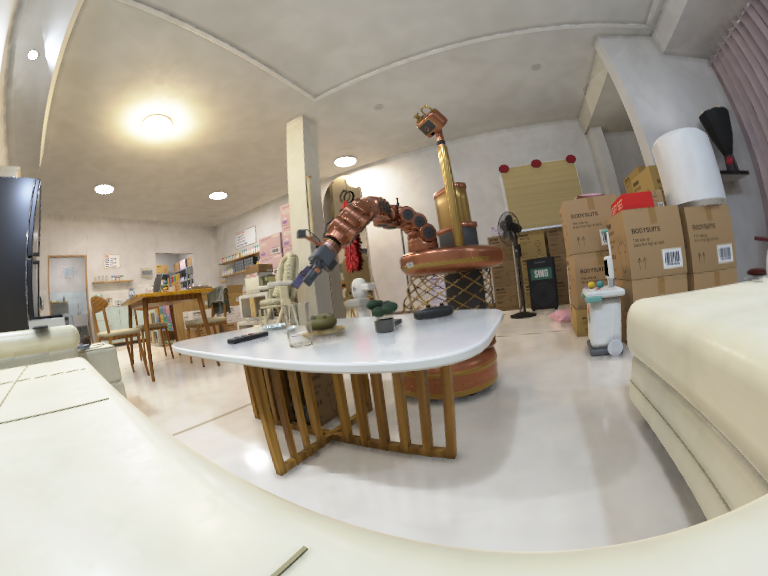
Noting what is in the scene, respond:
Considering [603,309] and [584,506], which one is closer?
[584,506]

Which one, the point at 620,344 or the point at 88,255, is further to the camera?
the point at 88,255

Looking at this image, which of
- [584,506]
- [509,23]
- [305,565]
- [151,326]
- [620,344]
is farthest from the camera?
[151,326]

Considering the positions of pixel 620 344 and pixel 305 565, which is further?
pixel 620 344

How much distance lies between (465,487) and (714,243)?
203.3 centimetres

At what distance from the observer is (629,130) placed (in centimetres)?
318.9

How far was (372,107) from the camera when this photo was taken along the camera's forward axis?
3467mm

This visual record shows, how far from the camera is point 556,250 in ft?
12.105

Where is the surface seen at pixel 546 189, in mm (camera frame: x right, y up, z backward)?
(2341, 1419, -3629)

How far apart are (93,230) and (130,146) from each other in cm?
347.7

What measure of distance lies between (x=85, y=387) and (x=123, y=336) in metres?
2.297

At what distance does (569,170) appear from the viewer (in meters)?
3.441

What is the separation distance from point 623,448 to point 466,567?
0.885 metres

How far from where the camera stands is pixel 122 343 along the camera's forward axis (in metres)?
4.469

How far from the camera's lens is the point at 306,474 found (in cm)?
77.6

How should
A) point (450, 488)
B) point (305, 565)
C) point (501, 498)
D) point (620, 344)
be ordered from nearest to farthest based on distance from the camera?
point (305, 565), point (501, 498), point (450, 488), point (620, 344)

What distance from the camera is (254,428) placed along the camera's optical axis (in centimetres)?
112.5

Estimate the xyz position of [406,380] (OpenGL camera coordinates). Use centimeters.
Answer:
(10.7, -43.9, -134.6)

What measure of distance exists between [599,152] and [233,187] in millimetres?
6733

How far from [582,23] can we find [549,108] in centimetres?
191.2

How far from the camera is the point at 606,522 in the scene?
0.351 metres

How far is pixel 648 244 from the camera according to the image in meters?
1.226

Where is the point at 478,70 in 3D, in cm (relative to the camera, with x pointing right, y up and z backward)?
(113.1, 260.3, -272.0)
